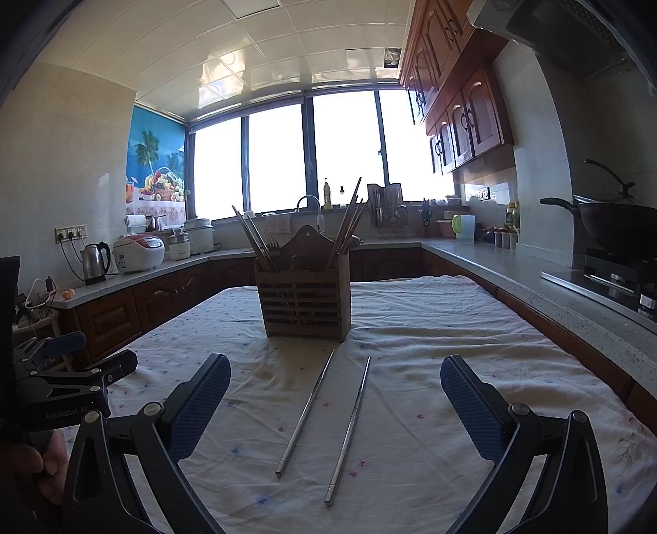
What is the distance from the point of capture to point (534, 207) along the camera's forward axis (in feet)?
2.242

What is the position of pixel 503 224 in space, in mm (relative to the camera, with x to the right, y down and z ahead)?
(1027, -349, 1259)

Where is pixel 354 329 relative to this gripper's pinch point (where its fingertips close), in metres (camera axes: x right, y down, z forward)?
(0.036, 0.046, 0.305)

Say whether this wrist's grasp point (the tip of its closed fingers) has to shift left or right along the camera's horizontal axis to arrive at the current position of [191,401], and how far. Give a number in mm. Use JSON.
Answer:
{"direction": "left", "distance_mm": 51}

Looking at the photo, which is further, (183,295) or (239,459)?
(183,295)

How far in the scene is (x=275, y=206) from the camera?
88.04 inches

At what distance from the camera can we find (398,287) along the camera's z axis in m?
0.662

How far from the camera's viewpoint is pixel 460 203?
1.920 metres

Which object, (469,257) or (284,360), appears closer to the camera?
(284,360)

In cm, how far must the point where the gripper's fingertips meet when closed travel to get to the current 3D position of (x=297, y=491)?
12.1

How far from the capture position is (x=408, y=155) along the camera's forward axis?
1.976 meters

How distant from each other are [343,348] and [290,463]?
0.702ft

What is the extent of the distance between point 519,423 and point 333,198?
2120 mm

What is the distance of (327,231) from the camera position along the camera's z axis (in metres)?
1.947

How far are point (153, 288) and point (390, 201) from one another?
1.625m

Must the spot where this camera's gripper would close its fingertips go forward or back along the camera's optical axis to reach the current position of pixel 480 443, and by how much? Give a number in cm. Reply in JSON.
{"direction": "back", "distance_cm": 6.5}

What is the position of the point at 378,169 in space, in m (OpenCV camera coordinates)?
(0.390, -0.986, 2.043)

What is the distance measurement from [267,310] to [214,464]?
283 millimetres

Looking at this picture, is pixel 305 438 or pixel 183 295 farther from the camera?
pixel 183 295

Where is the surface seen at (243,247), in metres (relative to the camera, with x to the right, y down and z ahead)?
(-0.790, -0.298, 2.102)

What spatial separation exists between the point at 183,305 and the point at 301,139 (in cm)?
173.9

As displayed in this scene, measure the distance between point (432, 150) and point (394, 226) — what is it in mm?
739

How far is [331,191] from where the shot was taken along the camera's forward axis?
2.073m

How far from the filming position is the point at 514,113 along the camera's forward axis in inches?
25.15

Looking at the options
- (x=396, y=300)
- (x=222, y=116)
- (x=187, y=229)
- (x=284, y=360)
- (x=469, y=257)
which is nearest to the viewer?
(x=284, y=360)

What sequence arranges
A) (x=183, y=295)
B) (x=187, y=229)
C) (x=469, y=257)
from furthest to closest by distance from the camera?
(x=187, y=229) → (x=183, y=295) → (x=469, y=257)

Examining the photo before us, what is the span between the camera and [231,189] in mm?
2233
